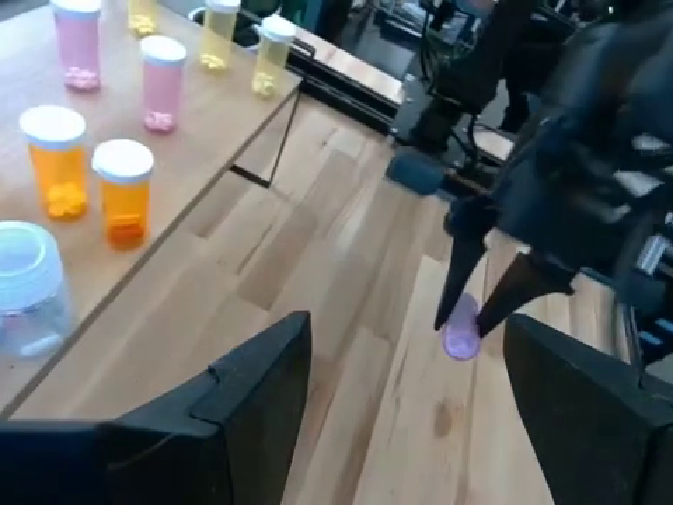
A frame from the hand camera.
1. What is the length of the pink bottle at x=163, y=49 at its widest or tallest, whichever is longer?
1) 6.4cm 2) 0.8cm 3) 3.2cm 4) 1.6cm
1
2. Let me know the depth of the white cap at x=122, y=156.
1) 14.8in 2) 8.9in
2
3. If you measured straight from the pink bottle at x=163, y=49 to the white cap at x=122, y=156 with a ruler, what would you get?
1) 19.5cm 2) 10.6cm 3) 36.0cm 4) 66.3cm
2
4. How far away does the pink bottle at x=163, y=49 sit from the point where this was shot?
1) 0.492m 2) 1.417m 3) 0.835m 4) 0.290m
4
